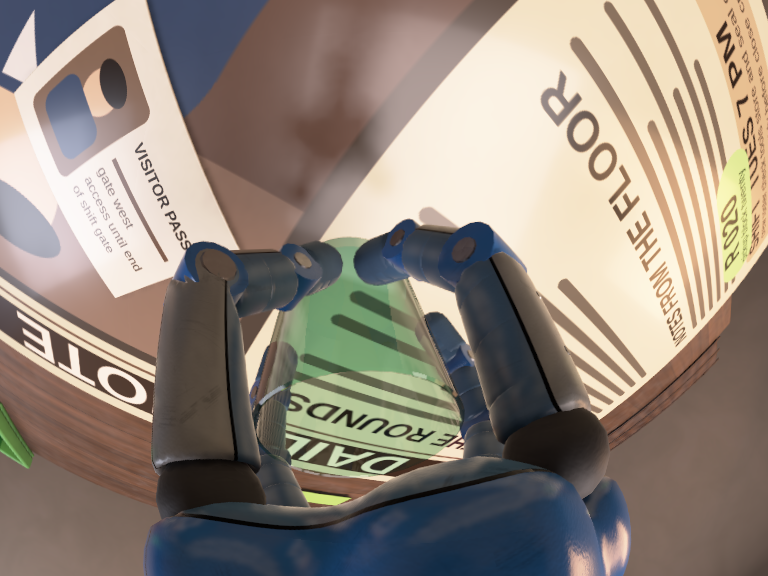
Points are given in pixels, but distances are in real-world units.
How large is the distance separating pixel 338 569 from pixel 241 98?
0.733 feet

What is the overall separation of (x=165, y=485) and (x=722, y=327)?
1.02 m

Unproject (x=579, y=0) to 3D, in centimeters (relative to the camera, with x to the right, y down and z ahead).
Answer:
(14.2, -20.8, 14.0)

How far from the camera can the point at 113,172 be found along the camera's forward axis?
0.564 ft

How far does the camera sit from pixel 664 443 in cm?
131.3

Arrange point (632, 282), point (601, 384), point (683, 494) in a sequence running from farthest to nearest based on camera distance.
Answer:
point (683, 494) → point (601, 384) → point (632, 282)

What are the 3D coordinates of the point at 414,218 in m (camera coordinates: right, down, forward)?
(0.023, -0.052, 0.239)

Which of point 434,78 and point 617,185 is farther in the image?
point 617,185

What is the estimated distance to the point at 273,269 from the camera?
0.09 meters

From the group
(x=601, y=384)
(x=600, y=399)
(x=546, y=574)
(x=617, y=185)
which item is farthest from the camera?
(x=600, y=399)

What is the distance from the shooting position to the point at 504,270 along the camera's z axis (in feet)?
0.22

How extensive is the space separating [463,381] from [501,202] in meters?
0.16

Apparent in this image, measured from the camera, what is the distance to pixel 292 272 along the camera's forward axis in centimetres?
9.3

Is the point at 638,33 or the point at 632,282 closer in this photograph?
the point at 638,33

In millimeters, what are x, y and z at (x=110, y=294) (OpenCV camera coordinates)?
(-261, 6, 235)

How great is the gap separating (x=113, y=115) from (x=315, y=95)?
5.79 inches

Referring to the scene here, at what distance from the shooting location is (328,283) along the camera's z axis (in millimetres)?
117

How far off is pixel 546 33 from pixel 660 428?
2.28 m

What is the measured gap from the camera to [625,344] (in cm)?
40.6

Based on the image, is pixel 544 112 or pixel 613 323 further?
pixel 613 323

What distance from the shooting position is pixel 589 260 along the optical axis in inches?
11.39

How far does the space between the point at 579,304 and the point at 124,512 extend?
2501 millimetres

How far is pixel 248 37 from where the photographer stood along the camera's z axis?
0.14 meters
